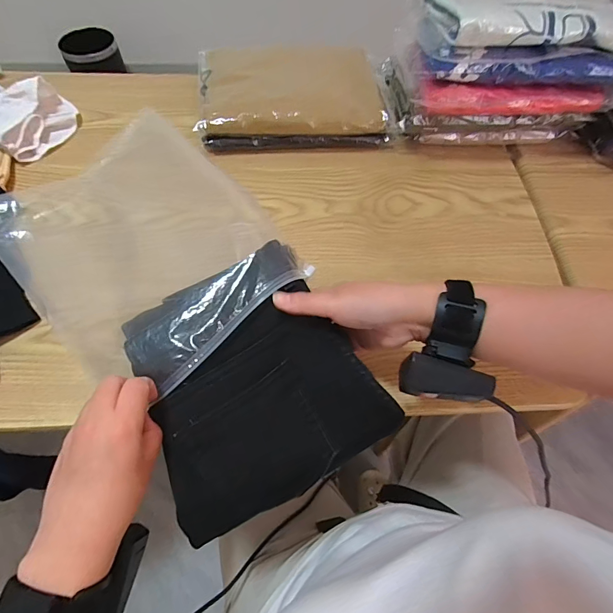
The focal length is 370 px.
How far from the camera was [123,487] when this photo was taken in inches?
10.30

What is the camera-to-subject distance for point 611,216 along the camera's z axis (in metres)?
0.526

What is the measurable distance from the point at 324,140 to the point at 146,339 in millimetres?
395

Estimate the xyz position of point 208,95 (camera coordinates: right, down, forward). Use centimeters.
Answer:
(-15.0, -32.2, 56.8)

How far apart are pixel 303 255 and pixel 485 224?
0.256 metres

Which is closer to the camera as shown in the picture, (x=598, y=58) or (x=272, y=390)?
(x=272, y=390)

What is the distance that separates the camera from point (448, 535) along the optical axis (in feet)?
0.808

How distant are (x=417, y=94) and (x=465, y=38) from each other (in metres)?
0.077

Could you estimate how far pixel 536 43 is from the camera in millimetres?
453

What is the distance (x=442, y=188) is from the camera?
536 millimetres

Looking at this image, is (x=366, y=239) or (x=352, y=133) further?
(x=352, y=133)

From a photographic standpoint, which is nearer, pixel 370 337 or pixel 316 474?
pixel 316 474

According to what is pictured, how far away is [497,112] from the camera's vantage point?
1.640 feet

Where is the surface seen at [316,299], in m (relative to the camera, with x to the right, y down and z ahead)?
(0.009, -0.006, 0.322)

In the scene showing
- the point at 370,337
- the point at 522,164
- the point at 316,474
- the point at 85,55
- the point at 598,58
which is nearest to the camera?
the point at 316,474

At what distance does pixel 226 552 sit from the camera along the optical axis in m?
0.510

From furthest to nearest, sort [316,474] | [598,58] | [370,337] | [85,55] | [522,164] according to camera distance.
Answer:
[85,55] > [522,164] > [598,58] > [370,337] > [316,474]

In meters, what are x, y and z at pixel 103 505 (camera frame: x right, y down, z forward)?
(-0.137, 0.135, 0.252)

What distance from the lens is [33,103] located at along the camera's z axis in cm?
53.7

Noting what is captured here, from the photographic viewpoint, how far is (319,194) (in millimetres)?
519

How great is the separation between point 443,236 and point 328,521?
41.6 centimetres

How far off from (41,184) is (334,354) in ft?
1.578

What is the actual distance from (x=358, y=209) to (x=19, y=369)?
43.7cm
